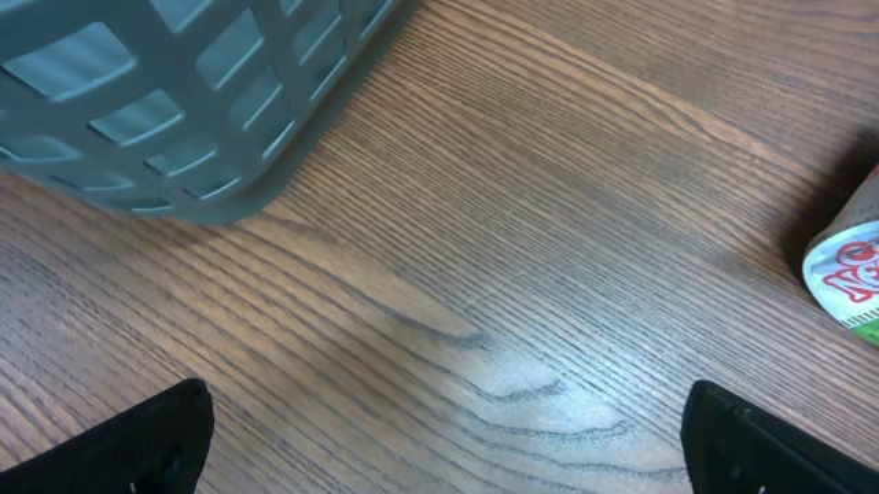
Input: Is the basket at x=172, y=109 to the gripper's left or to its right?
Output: Left!
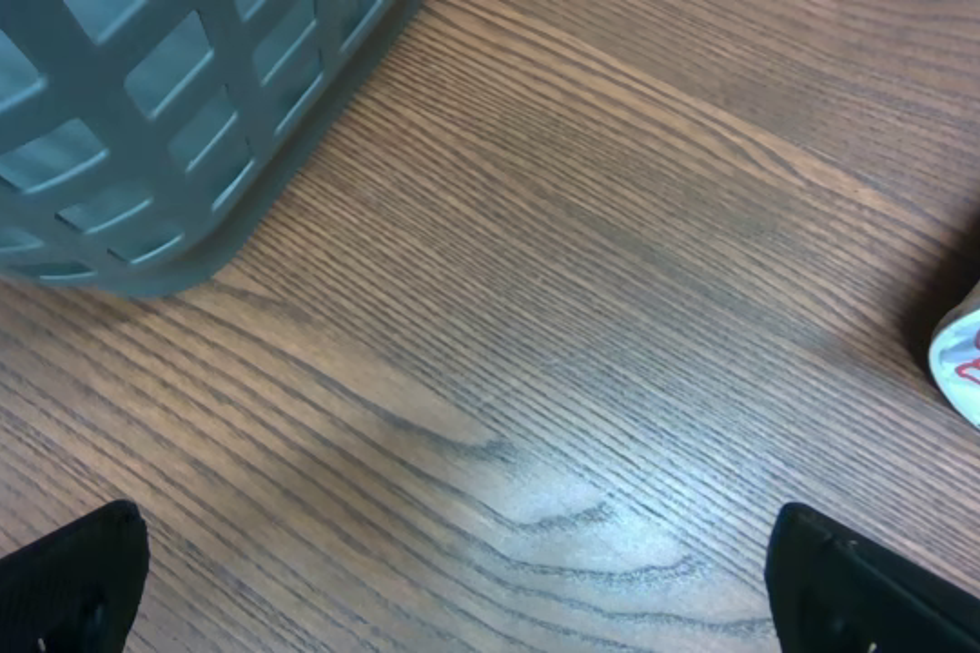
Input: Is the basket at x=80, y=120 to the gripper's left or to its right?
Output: Left!
